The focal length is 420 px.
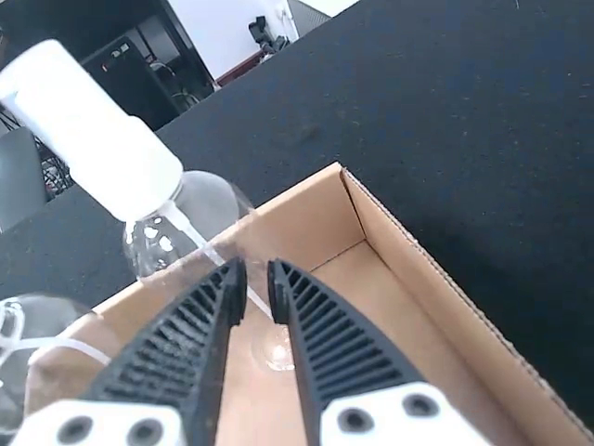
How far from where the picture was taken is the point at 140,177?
0.397 ft

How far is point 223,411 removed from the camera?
17.9 cm

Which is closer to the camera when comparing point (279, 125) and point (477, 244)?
point (477, 244)

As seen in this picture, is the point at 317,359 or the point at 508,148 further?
the point at 508,148

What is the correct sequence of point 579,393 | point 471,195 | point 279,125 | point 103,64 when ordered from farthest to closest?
point 103,64 > point 279,125 > point 471,195 > point 579,393

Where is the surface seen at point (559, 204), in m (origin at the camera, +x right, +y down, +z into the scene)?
(0.111, -0.006, 0.176)

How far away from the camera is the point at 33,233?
1.016 feet

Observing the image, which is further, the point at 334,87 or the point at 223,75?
the point at 223,75

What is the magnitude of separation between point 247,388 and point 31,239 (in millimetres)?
220

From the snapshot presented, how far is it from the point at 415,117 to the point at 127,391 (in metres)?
0.203

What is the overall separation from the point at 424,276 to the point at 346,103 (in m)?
0.150

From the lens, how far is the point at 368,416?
0.076m

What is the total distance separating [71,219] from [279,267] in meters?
0.230

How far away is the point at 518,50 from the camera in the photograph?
23.4 cm

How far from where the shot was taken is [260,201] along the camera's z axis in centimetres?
24.2

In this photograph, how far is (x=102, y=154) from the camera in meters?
0.115

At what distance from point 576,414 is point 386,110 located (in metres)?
0.172

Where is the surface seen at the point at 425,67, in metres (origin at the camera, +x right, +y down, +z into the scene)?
(0.081, -0.091, 0.254)

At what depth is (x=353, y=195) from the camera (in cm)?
17.3

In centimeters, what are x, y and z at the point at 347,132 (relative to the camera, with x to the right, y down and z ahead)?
(3.3, -5.1, 24.7)

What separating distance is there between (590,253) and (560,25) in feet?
0.476

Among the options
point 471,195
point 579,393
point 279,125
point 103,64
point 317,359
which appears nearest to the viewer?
point 317,359

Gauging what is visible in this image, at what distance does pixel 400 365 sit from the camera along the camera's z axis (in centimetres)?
8.9
